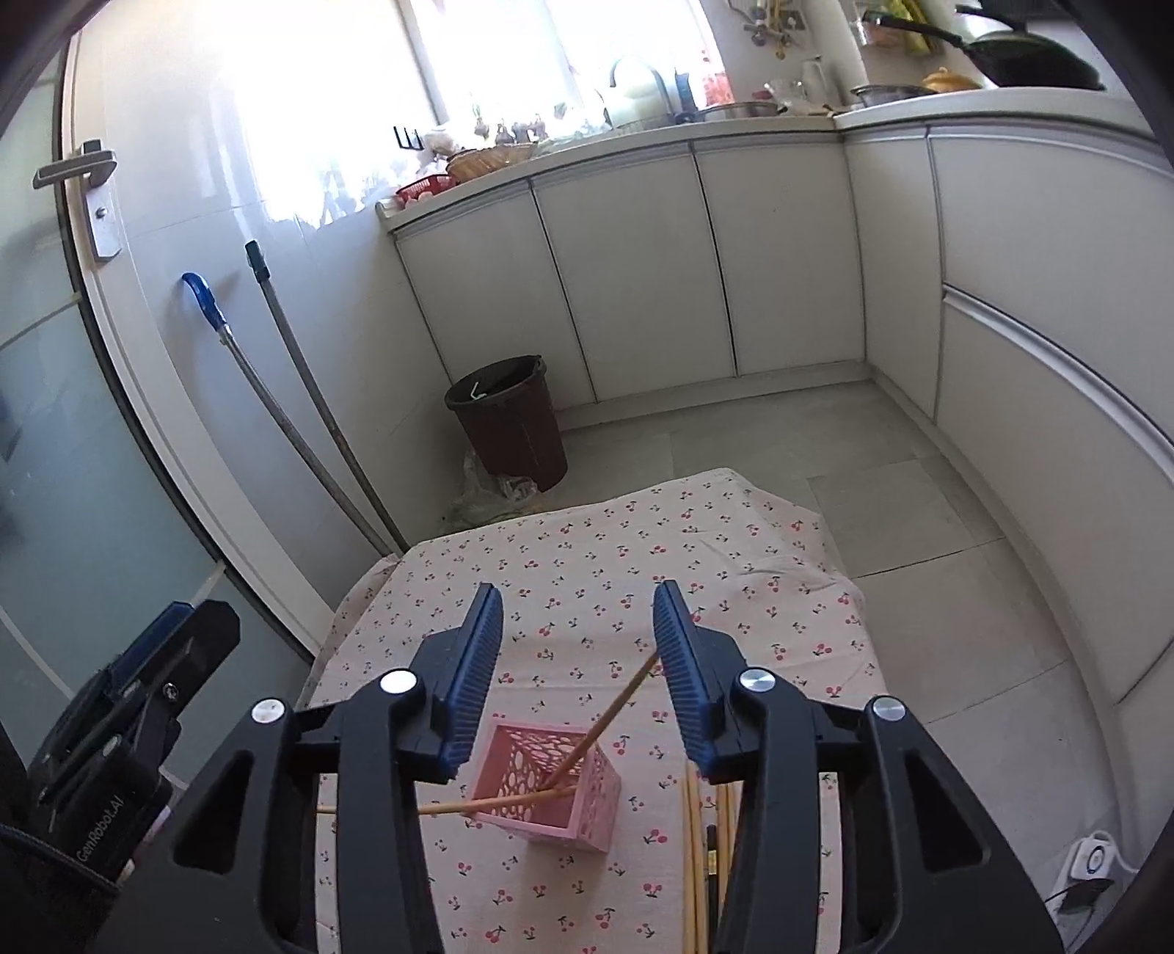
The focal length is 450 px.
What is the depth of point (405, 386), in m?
1.060
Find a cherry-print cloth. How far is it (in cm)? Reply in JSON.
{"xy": [577, 574], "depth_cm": 51.0}
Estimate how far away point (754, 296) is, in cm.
104.7
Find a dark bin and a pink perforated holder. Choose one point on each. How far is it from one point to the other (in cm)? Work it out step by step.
Dark bin: at (503, 405), depth ≈ 99.6 cm
Pink perforated holder: at (523, 753), depth ≈ 29.4 cm
Gap in the image plane ≈ 40.0 cm
Depth gap = 99.6 - 29.4 = 70.2 cm
Straight-line distance = √(gap in the image plane² + depth gap²) = √(40.0² + 70.2²) = 80.8 cm
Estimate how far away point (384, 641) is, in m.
0.512
